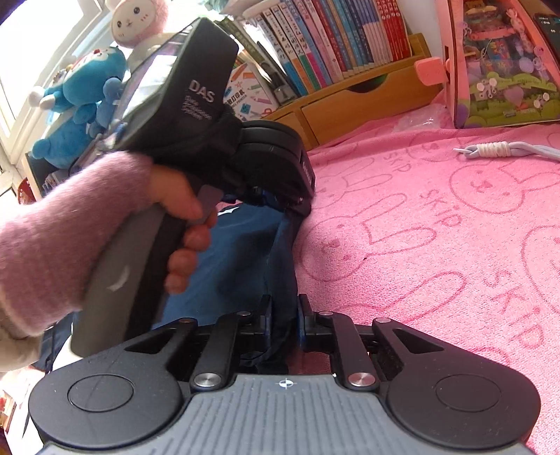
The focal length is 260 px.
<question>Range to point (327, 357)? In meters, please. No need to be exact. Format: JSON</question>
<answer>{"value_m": 0.13}</answer>
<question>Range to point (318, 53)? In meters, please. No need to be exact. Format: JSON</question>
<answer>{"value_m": 0.33}</answer>
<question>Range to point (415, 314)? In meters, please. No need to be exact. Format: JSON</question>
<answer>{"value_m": 0.12}</answer>
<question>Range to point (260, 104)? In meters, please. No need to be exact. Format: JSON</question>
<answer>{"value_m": 0.37}</answer>
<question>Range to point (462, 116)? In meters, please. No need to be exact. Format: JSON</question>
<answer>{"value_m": 0.22}</answer>
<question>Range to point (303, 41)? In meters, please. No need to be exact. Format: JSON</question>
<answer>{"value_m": 0.32}</answer>
